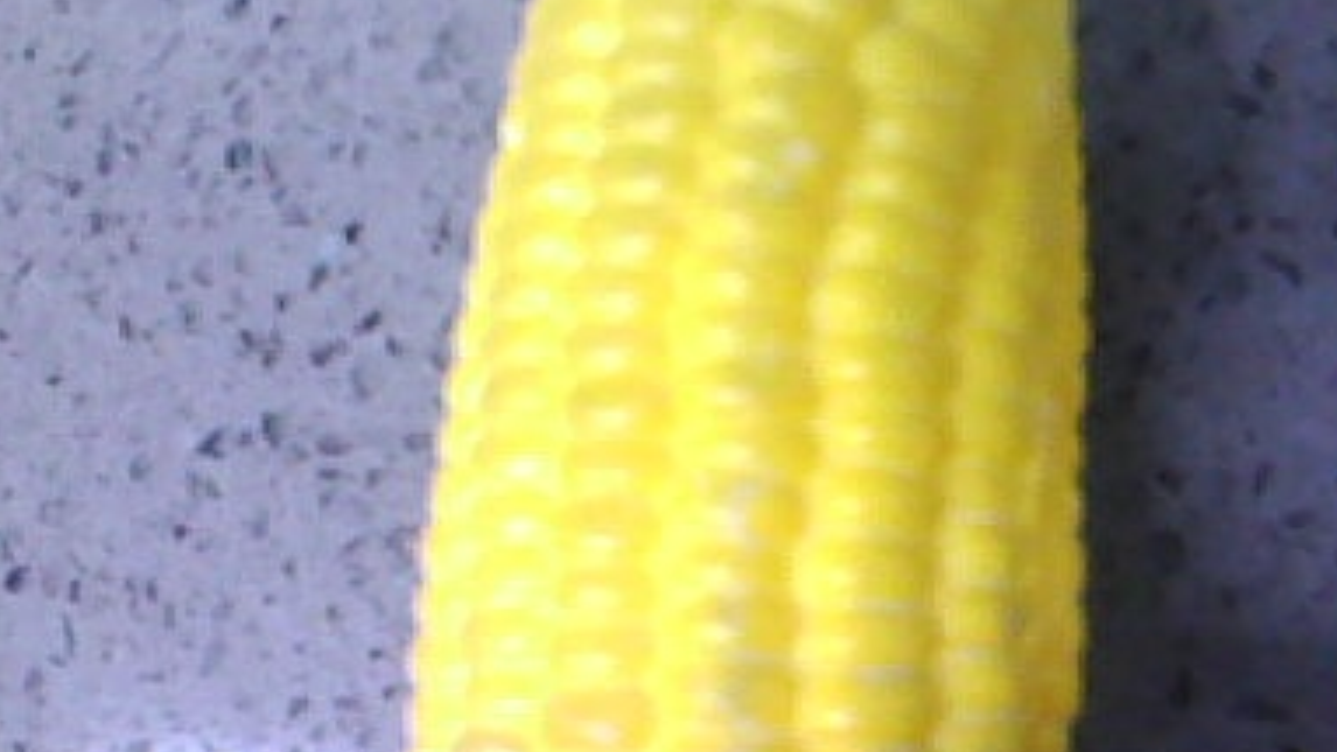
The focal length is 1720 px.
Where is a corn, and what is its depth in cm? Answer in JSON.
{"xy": [754, 386], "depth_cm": 10.2}
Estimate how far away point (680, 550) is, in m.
0.101
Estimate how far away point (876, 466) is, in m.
0.102
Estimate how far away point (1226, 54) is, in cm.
14.4
